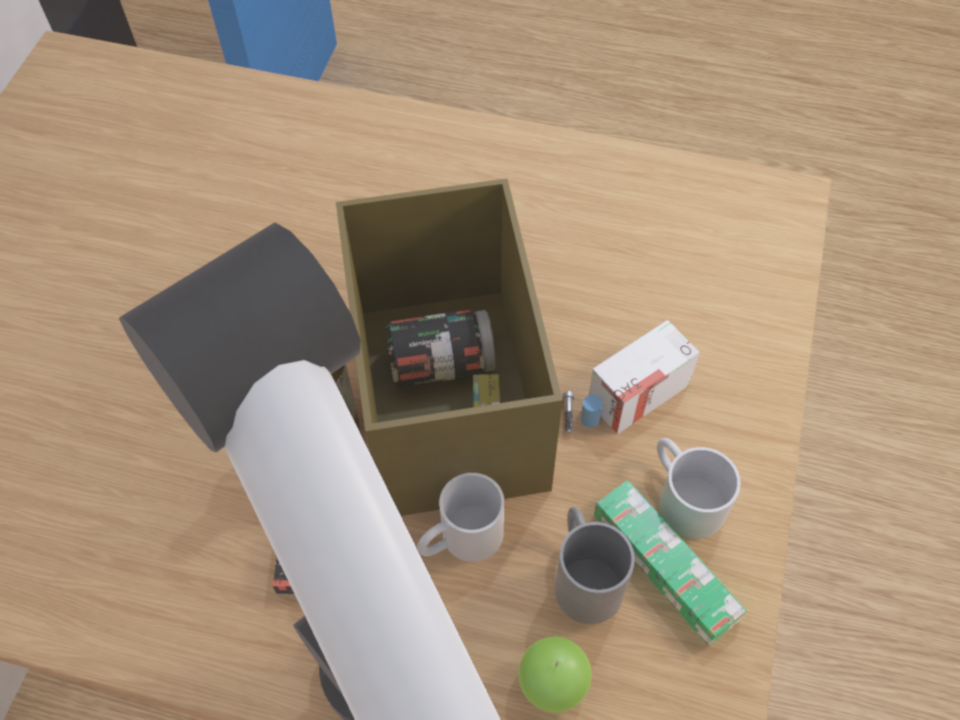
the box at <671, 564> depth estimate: 1.13m
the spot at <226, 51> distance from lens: 2.42m
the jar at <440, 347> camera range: 1.24m
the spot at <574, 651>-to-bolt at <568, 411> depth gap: 0.21m
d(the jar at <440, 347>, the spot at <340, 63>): 1.93m
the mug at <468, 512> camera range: 1.21m
